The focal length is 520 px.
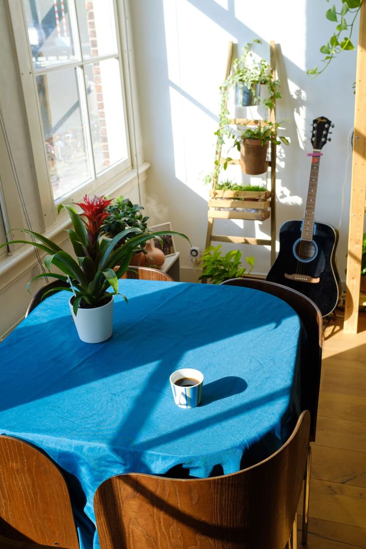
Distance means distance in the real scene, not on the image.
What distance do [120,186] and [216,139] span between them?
2.52 feet

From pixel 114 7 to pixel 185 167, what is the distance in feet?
3.76

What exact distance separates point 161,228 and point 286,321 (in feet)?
6.05

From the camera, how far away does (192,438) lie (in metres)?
1.36

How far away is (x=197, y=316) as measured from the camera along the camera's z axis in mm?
1986

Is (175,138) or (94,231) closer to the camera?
(94,231)

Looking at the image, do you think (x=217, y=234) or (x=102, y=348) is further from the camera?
(x=217, y=234)

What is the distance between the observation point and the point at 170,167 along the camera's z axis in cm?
388

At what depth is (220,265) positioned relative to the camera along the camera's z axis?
350 centimetres

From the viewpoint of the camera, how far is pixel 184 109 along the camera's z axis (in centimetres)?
368

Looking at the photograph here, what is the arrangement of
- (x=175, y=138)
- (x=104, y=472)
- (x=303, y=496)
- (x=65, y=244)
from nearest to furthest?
(x=104, y=472) → (x=303, y=496) → (x=65, y=244) → (x=175, y=138)

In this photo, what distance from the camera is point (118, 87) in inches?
140

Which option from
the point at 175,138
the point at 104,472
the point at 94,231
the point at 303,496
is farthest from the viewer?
the point at 175,138

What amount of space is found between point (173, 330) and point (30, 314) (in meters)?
0.59

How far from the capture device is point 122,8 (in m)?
3.41

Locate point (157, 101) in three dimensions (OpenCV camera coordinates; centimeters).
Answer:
(-18, -123, 372)

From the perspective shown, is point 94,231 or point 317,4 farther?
point 317,4

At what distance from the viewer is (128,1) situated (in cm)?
348

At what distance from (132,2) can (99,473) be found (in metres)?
3.17

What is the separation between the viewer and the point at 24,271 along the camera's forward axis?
99.2 inches

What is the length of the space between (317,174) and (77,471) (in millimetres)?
2457

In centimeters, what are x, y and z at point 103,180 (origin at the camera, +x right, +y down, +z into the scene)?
(-51, -61, 338)

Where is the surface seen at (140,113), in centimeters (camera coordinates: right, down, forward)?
(-31, -117, 380)
